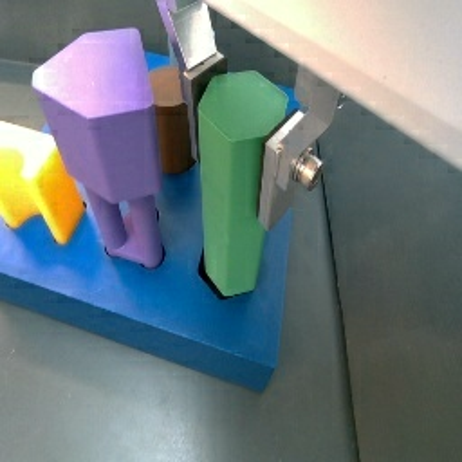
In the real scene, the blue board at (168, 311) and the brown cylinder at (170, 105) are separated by 108 millimetres, point to point.
